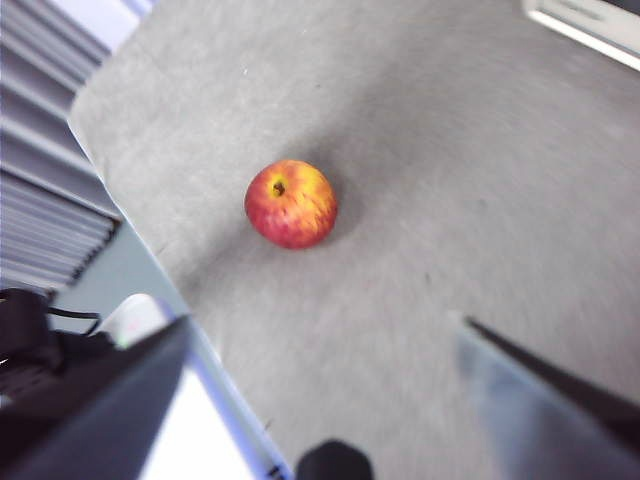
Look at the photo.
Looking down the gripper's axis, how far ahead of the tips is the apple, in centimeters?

~23.5 cm

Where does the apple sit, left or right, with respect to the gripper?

Left

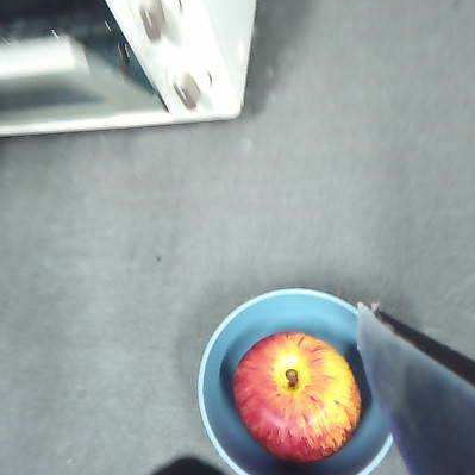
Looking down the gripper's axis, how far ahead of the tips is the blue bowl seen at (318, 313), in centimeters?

~19.2 cm

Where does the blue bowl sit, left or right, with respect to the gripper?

Right

